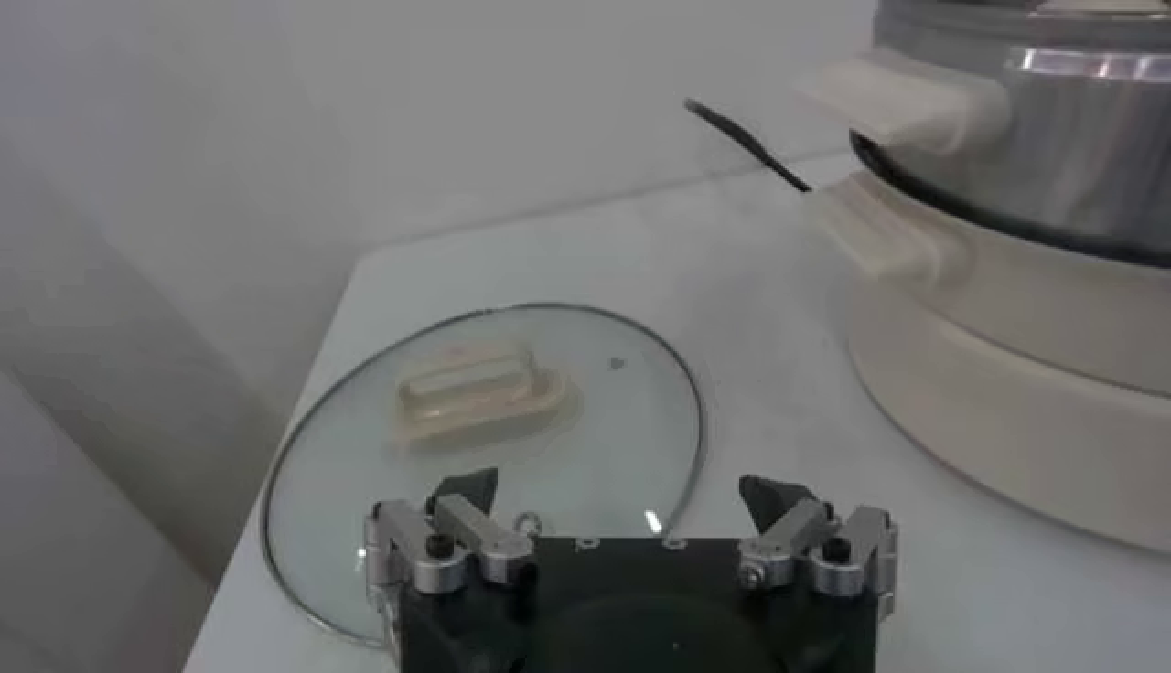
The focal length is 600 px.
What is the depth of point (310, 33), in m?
0.527
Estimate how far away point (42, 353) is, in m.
0.661
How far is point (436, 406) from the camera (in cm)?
36.8
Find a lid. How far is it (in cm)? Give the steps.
Position in the image: (542, 392)
Endpoints: (262, 538), (690, 376)
Apparent size = √((690 − 262)² + (538 − 376)²) = 458 px
Real size ≈ 28.1 cm
Distance = focal length × real size ÷ apparent size = 600 × 28.1 ÷ 458 = 36.8 cm
